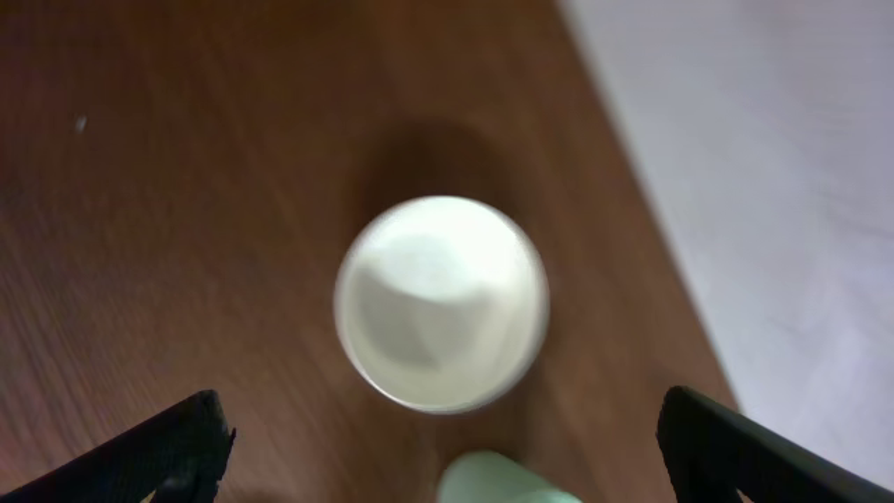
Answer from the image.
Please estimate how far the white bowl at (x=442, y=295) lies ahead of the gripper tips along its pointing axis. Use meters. 0.186 m
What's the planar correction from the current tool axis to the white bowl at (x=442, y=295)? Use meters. left: 0.004 m, down: 0.085 m
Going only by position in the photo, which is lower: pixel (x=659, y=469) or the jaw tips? pixel (x=659, y=469)
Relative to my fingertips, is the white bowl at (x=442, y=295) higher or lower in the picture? higher
